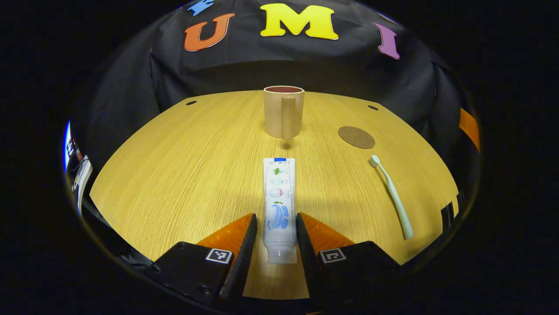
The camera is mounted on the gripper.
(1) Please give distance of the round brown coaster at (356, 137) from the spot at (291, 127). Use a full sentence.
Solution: From the round brown coaster at (356, 137) to the spot at (291, 127) it is 0.162 m.
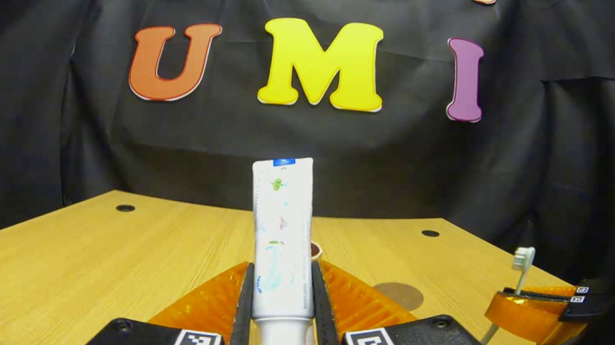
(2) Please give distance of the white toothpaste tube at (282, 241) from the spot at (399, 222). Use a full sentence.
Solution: From the white toothpaste tube at (282, 241) to the spot at (399, 222) it is 0.643 m.
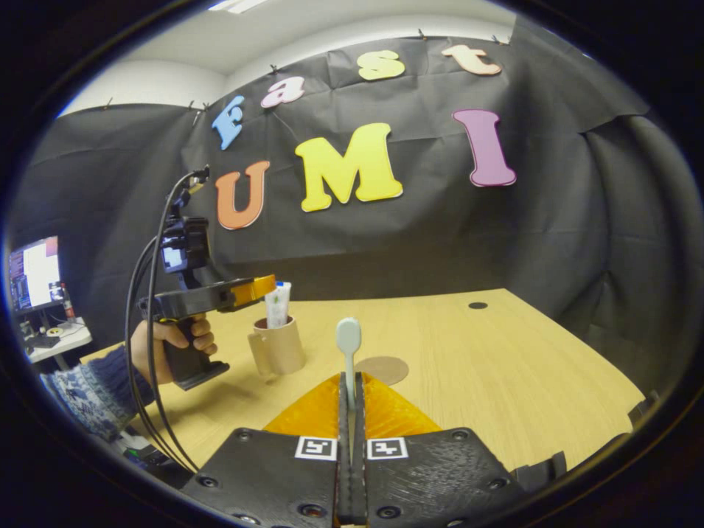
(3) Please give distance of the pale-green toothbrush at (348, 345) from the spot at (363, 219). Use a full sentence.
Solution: From the pale-green toothbrush at (348, 345) to the spot at (363, 219) it is 0.635 m.
